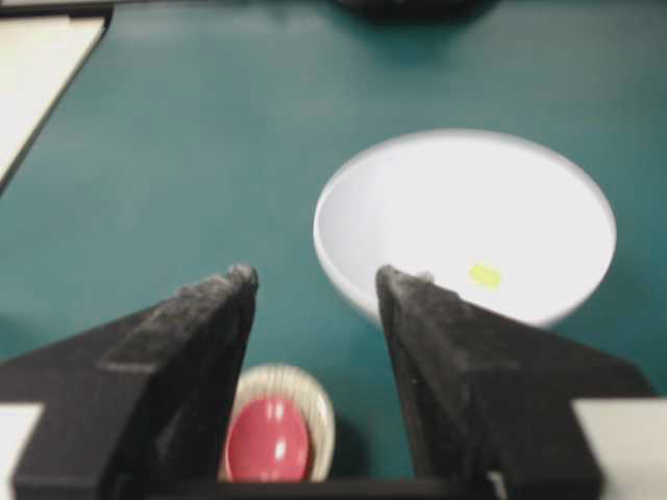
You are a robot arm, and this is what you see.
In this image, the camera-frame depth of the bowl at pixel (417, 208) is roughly 0.42 metres.
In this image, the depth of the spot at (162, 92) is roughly 0.59 metres.
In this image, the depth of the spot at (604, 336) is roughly 0.37 metres.
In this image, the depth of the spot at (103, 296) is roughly 0.42 metres.
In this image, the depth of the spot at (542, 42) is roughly 0.61 metres.
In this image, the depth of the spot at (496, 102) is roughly 0.55 metres.
